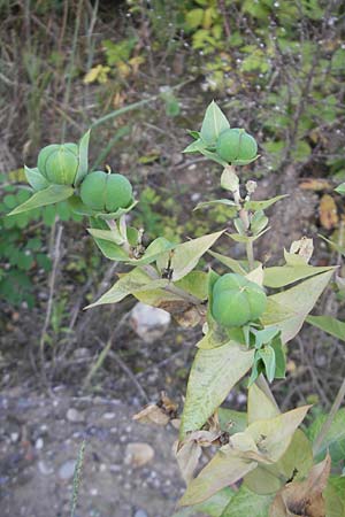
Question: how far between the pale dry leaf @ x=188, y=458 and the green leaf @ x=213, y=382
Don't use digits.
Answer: twenty-nine millimetres

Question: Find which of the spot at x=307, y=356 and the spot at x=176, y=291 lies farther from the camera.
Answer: the spot at x=307, y=356

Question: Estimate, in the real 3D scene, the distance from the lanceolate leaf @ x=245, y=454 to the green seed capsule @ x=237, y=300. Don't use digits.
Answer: fifty-six millimetres

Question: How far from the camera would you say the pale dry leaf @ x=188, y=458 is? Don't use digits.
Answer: three hundred seven millimetres

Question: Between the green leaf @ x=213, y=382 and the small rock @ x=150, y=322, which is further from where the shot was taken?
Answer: the small rock

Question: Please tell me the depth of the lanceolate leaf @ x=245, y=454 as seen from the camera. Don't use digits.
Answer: two hundred eighty-four millimetres

